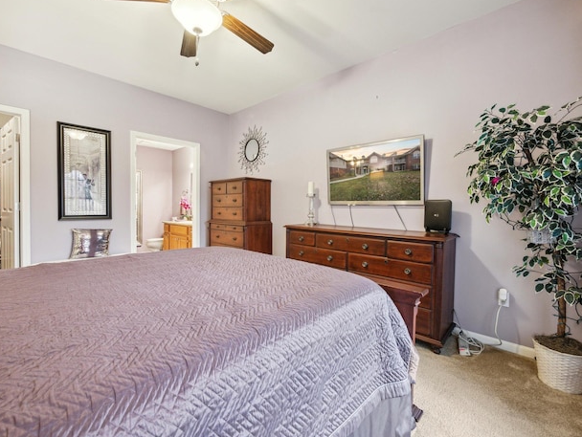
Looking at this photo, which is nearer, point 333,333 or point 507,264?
point 333,333

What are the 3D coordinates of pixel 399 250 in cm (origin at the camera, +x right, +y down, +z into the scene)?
(92, 27, 226)

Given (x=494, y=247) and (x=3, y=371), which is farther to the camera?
(x=494, y=247)

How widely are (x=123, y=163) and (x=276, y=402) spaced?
12.1 ft

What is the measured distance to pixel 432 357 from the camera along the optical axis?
2114 millimetres

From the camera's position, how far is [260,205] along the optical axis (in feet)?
12.8

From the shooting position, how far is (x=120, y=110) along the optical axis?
341 centimetres

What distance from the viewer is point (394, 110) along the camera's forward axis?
2741 millimetres

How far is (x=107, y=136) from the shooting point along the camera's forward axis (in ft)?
10.9

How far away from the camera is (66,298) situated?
0.99 meters

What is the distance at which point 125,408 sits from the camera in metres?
0.52

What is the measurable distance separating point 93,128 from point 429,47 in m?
3.79

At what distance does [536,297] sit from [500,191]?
976 millimetres

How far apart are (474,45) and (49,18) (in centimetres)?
365

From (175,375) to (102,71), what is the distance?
381cm

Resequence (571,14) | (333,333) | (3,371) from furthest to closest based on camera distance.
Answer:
(571,14), (333,333), (3,371)

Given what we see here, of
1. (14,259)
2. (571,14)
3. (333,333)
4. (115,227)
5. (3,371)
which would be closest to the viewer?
(3,371)

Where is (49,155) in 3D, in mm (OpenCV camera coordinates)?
(-2659, -697, 2954)

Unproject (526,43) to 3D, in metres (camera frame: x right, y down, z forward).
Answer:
(1.85, -1.37, 2.06)

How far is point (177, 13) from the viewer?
5.62 feet

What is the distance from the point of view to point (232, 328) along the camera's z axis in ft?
2.56

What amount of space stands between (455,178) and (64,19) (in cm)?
366

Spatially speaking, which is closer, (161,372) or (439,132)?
(161,372)
